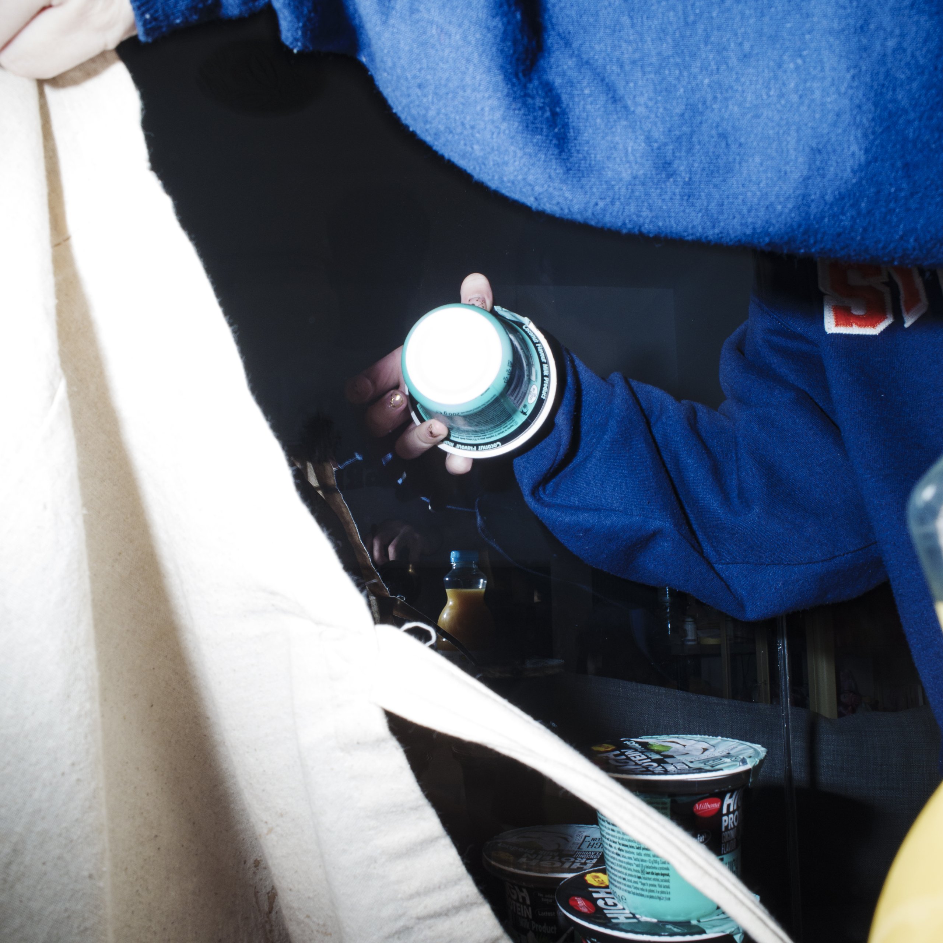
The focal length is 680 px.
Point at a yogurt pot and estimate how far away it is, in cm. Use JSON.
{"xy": [686, 802], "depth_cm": 35.7}
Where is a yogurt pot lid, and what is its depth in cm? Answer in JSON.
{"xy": [678, 758], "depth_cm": 38.1}
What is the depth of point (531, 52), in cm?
22.5
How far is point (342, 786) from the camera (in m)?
0.254
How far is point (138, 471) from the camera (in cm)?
26.3
